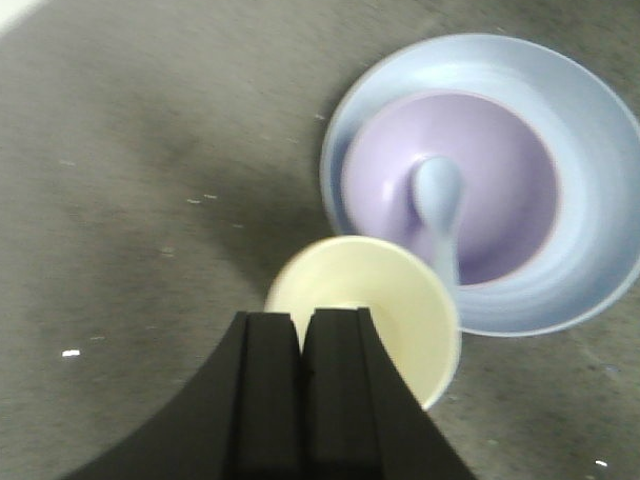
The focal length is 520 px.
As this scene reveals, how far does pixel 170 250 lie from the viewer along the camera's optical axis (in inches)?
15.80

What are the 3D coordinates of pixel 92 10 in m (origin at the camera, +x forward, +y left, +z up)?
(0.474, 0.213, 0.215)

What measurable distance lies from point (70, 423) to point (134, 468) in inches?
14.17

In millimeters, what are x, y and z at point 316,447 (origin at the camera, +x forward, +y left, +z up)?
(76, 1, -29)

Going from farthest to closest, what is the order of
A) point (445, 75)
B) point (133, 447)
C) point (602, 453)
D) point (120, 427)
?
point (445, 75)
point (120, 427)
point (602, 453)
point (133, 447)

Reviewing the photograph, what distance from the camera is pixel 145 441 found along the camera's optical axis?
0.072m

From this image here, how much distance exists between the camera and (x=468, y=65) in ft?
1.341

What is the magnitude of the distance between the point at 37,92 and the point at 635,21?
50.6 cm

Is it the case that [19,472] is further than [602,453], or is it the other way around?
[19,472]

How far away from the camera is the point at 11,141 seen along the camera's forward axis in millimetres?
444

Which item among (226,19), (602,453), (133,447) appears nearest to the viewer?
(133,447)

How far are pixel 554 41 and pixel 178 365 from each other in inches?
15.08

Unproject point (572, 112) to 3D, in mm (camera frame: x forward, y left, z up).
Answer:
(390, -186, 95)

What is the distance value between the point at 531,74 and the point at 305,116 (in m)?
0.176

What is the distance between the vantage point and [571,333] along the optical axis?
1.175ft

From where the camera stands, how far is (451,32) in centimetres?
42.9

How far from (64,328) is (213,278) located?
0.119 metres

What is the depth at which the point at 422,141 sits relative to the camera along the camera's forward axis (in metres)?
0.384

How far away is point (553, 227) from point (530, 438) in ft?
0.445

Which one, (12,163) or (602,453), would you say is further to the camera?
(12,163)

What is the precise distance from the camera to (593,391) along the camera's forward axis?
347mm

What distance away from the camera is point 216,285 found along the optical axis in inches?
15.35
